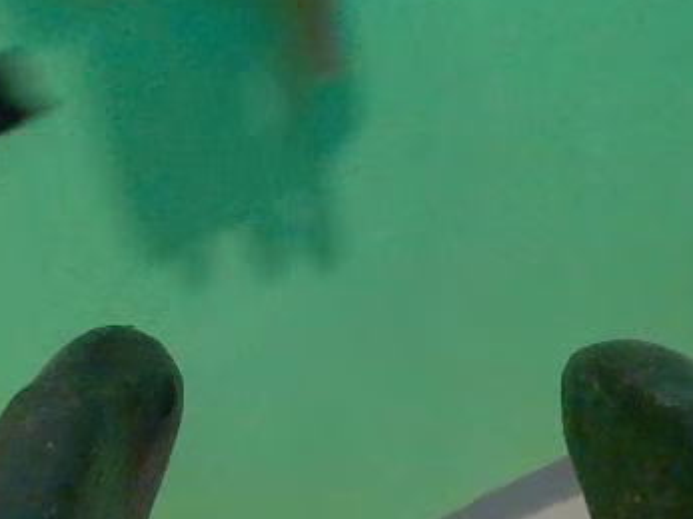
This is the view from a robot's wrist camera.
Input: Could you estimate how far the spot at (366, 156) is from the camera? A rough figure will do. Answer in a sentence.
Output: The depth of the spot at (366, 156) is 215 mm.
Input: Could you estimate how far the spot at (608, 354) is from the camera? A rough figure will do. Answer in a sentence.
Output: The depth of the spot at (608, 354) is 95 mm.
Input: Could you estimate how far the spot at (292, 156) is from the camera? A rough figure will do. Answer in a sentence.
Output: The depth of the spot at (292, 156) is 205 mm.
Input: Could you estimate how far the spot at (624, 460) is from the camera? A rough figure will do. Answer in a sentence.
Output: The depth of the spot at (624, 460) is 86 mm.
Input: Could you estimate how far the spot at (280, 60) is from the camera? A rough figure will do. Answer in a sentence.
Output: The depth of the spot at (280, 60) is 192 mm.
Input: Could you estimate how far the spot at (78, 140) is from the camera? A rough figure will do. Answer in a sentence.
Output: The depth of the spot at (78, 140) is 180 mm.
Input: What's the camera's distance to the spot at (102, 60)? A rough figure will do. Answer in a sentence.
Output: The spot at (102, 60) sits 174 mm from the camera.
